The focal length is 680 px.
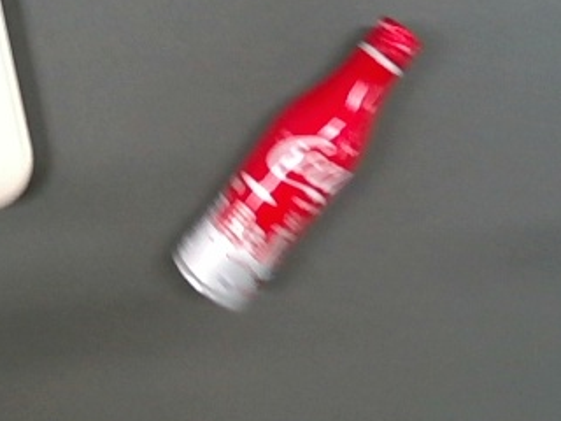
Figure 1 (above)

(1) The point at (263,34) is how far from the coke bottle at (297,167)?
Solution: 9 centimeters.
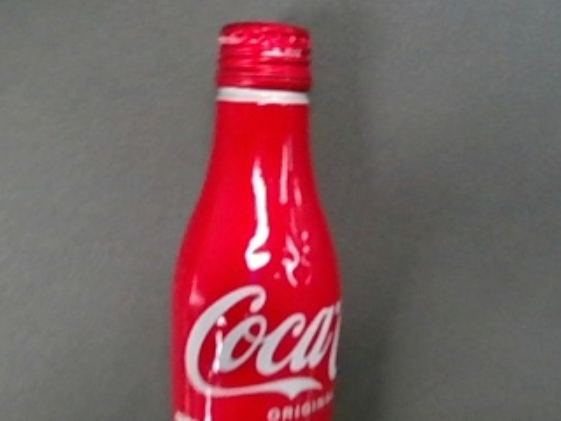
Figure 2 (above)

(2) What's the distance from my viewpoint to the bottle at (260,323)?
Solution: 18 centimeters.
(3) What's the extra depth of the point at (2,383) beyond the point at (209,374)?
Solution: 6 centimeters.
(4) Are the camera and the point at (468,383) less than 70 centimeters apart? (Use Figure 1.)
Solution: Yes.
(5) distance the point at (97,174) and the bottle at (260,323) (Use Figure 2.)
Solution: 9 centimeters.
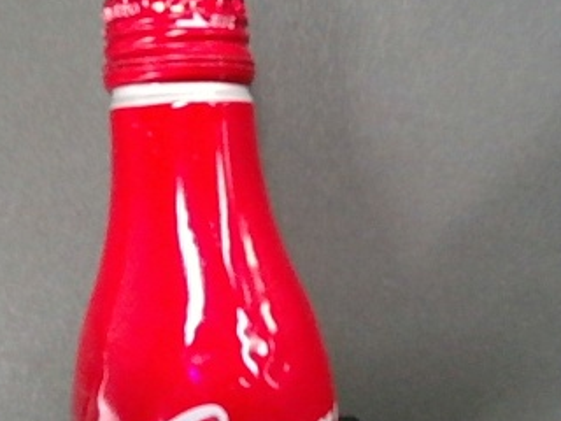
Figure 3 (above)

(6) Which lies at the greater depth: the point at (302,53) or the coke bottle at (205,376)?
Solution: The point at (302,53).
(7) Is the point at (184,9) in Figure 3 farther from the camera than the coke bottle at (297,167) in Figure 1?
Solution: No.
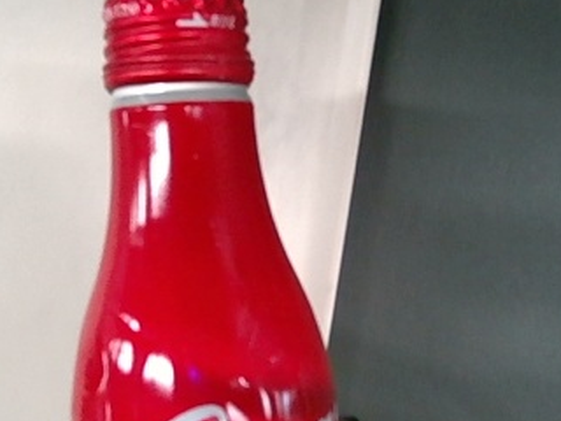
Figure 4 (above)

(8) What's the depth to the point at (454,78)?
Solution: 24 centimeters.
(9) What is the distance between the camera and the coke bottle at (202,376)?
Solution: 11 centimeters.
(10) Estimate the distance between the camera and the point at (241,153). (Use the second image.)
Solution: 19 centimeters.
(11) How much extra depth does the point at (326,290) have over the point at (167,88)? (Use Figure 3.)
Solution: 4 centimeters.
